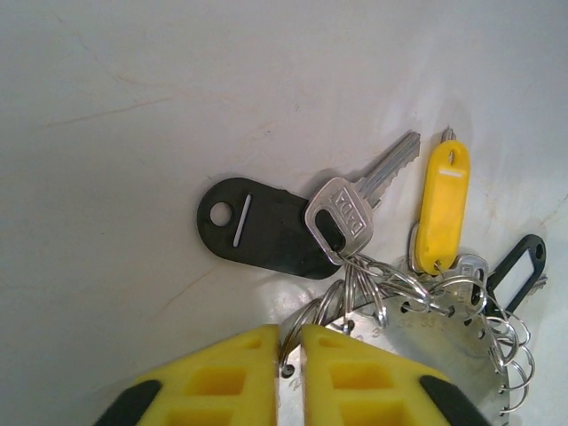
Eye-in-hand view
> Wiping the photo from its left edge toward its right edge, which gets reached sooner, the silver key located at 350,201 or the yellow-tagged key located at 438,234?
the silver key
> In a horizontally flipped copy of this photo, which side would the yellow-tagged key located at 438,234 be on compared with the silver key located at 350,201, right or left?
left
